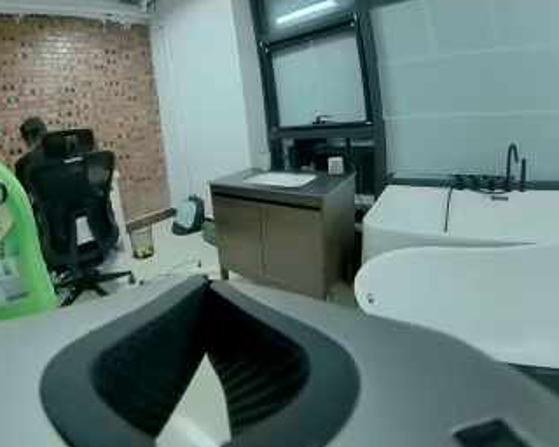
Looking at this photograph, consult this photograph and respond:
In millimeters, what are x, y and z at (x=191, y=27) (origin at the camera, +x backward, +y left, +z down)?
(-1928, 761, -1837)

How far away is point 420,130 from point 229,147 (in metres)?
1.503

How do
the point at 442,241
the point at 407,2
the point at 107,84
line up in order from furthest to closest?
1. the point at 107,84
2. the point at 407,2
3. the point at 442,241

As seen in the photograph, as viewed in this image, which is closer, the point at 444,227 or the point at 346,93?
the point at 444,227

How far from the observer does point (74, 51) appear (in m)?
1.655

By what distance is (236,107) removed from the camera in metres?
2.018

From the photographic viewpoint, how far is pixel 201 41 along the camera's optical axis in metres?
1.932

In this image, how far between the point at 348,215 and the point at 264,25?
1.773m

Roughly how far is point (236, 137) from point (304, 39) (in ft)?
3.252

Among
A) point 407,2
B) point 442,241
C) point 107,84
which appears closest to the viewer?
point 442,241

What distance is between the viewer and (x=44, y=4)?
3.950 ft

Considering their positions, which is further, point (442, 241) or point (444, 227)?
point (444, 227)

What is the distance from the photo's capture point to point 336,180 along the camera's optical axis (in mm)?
1444

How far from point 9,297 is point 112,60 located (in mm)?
2906

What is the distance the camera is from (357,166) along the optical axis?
6.775 feet

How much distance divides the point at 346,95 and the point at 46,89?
264.7 centimetres

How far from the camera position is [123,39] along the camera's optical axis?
2034 millimetres

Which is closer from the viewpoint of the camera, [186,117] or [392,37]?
[392,37]

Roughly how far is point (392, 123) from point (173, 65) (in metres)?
2.162

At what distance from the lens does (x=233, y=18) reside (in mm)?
1682

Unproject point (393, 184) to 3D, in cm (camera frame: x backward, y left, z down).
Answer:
(-194.1, -84.1, -25.5)

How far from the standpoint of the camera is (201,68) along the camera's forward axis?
2.060 m

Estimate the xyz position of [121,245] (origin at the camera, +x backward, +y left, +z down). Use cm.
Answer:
(-216.3, 140.4, 26.2)
